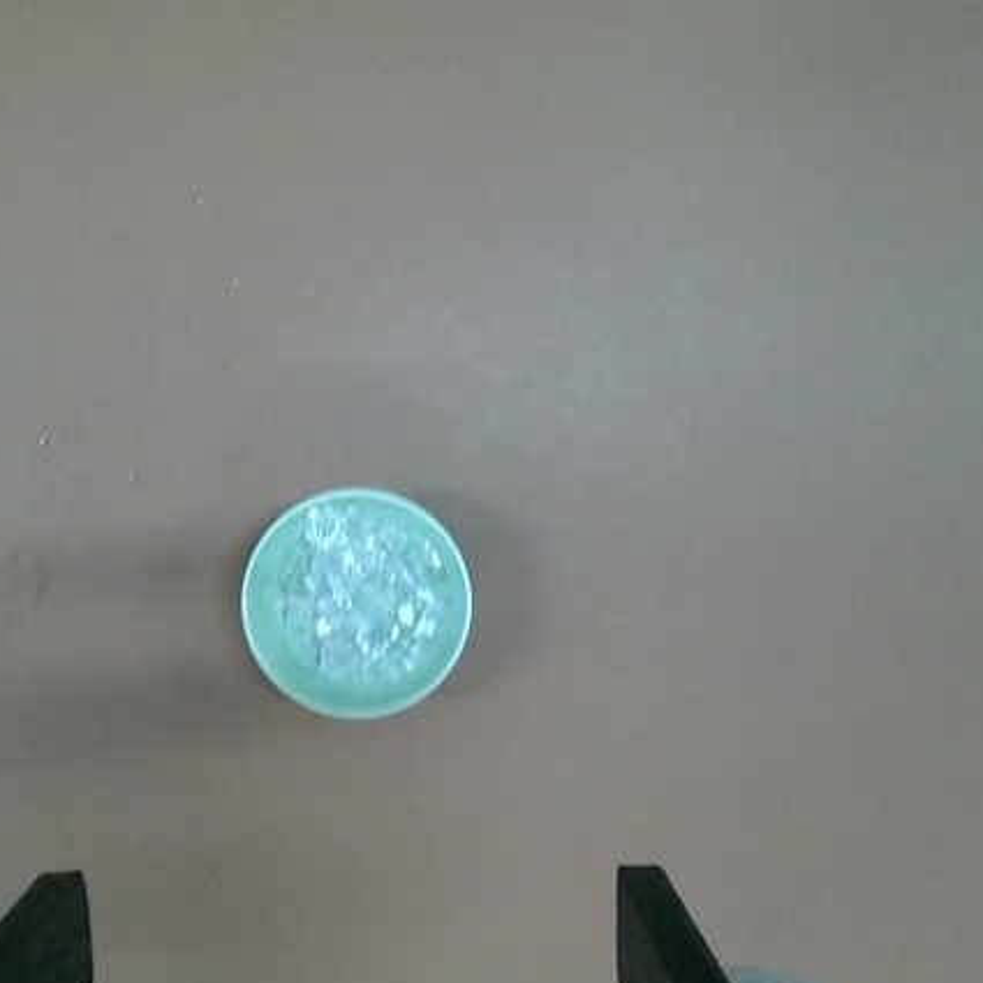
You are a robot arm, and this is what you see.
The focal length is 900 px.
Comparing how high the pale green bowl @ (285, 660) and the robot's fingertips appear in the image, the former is higher.
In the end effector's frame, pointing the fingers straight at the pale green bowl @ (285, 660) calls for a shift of 6.3cm to the left and 4.7cm down.
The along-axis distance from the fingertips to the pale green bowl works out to 38.3cm.
